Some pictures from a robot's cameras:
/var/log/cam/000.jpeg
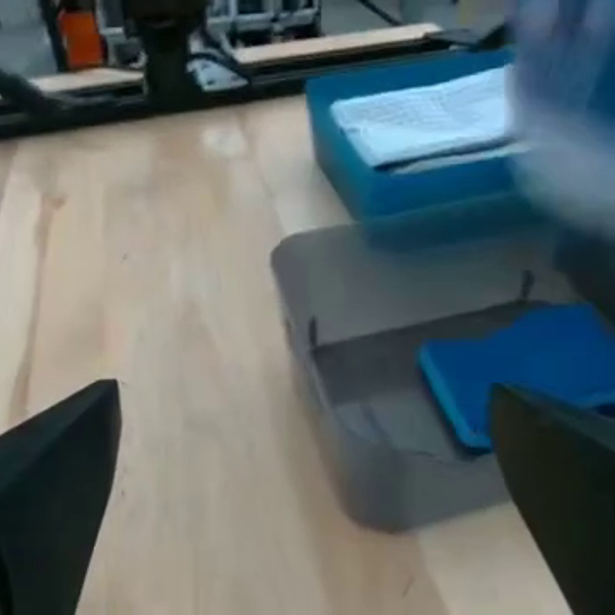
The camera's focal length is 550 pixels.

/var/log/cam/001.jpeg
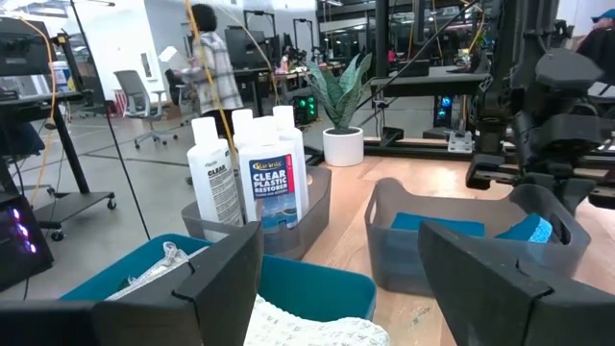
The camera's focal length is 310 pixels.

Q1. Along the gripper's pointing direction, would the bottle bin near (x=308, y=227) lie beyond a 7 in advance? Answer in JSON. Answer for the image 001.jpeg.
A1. {"value": true}

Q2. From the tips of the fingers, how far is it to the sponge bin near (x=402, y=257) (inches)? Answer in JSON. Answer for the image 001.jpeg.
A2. {"value_in": 8.9}

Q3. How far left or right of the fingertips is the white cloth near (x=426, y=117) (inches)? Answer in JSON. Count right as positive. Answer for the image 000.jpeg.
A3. {"right_in": 4.8}

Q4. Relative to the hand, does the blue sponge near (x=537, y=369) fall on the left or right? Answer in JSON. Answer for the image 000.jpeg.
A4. {"value": "right"}

